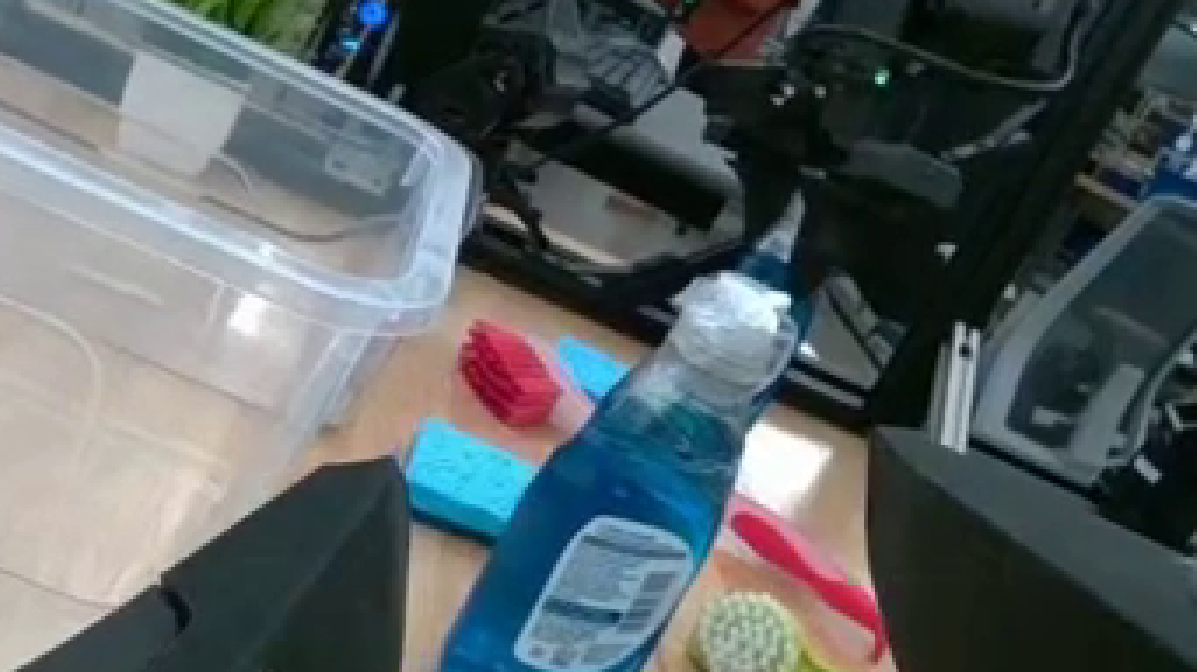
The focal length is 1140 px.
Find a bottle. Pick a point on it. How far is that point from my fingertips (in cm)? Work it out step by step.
Where the fingertips would meet: pixel (625, 474), depth ≈ 11.0 cm
Bottle: pixel (617, 523), depth ≈ 34.2 cm
Ahead = object depth − fingertip depth = 34.2 − 11.0 = 23.2 cm
Right of the fingertips ≈ 1.9 cm
Down from the fingertips ≈ 5.5 cm
Distance = √(ahead² + right² + down²) = √(23.2² + 1.9² + 5.5²) = 23.9 cm
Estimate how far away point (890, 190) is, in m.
0.604
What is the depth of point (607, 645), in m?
0.359
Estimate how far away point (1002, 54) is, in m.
0.620
